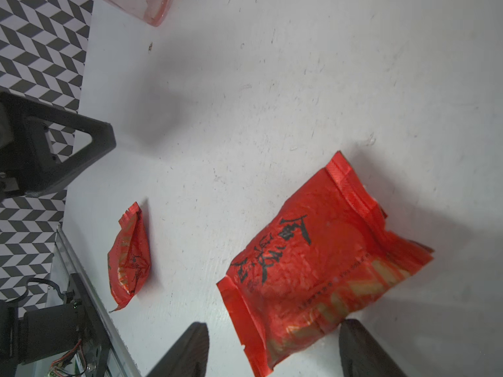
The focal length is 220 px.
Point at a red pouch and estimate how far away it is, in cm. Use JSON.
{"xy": [323, 261], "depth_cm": 8.9}
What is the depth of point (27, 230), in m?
0.496
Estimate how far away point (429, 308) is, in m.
0.087
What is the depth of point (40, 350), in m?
0.279
